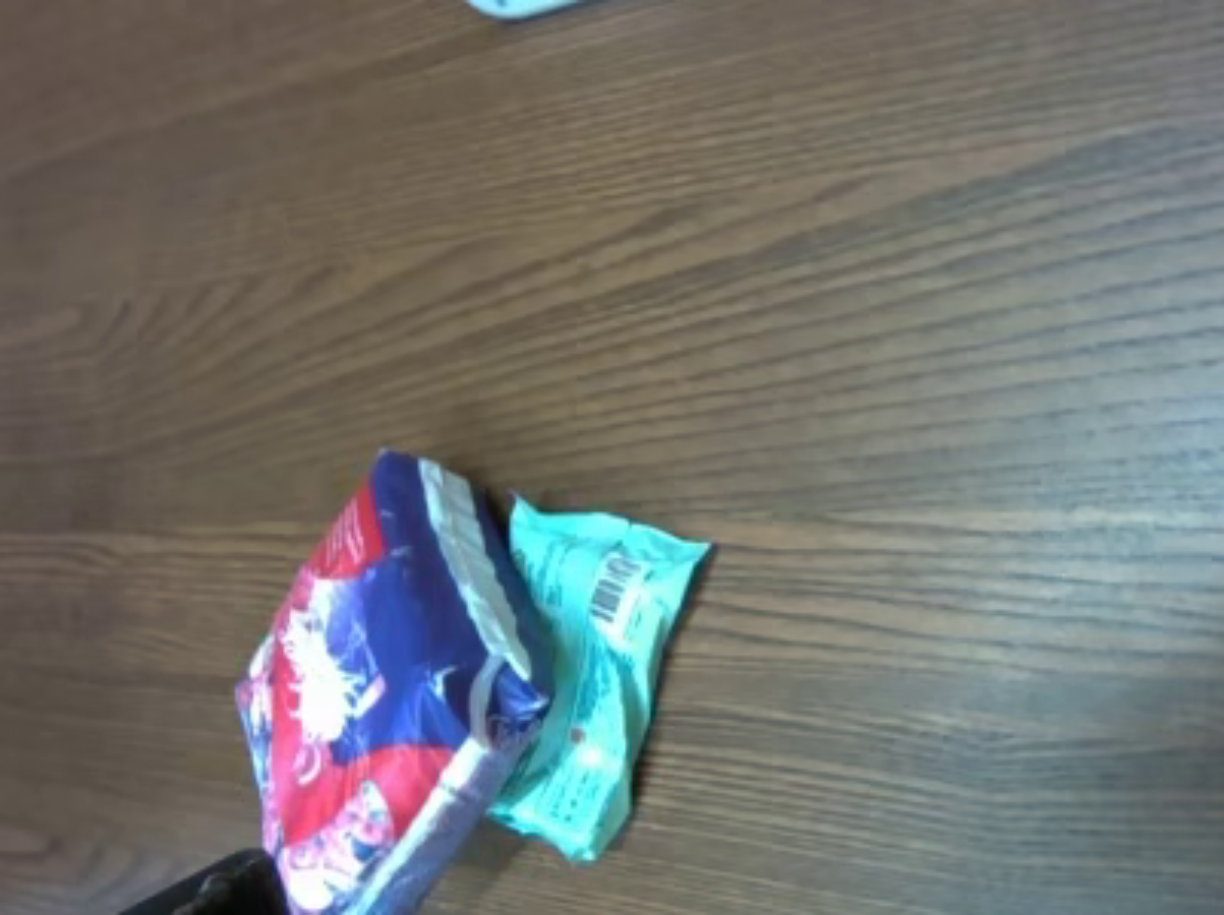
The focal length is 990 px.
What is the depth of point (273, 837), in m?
0.342
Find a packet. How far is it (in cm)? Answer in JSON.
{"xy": [395, 690], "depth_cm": 31.2}
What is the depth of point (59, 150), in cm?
54.2
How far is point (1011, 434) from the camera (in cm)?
32.7
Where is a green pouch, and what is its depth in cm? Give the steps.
Position in the image: (605, 568)
Opposite edges: (521, 830), (613, 517)
Apparent size = sqrt((613 - 521)^2 + (830 - 517)^2) = 326 px
Real size ≈ 12.1 cm
Depth = focal length * real size / apparent size = 990 * 12.1 / 326 = 36.7 cm
